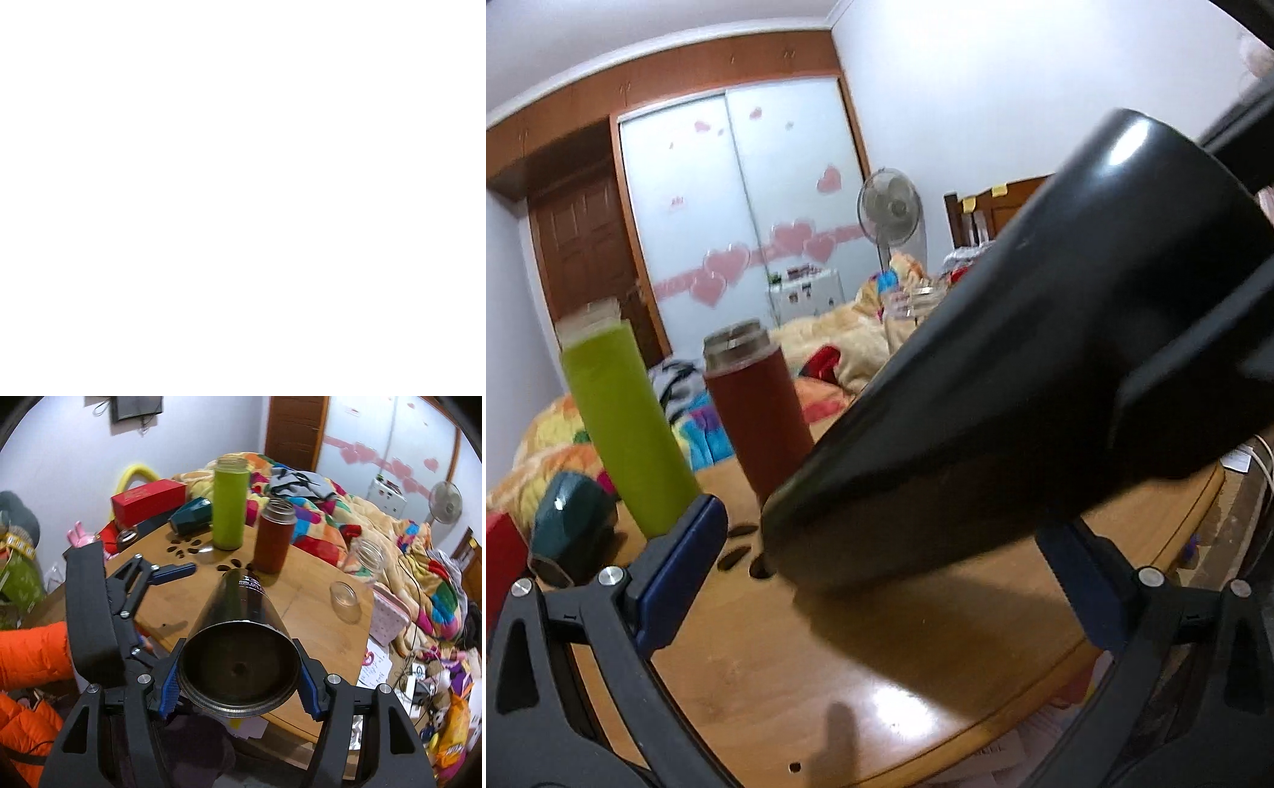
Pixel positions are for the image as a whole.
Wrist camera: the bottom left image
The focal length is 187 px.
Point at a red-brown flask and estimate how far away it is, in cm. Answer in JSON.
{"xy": [272, 535], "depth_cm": 27.6}
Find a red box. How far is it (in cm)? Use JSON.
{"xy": [147, 500], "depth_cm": 53.9}
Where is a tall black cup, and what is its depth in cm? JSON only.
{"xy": [241, 634], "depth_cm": 10.2}
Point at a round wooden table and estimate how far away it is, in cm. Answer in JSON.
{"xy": [301, 589], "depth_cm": 32.5}
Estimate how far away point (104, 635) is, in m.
0.073
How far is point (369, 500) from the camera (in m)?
1.206
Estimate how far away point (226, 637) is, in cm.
10.3
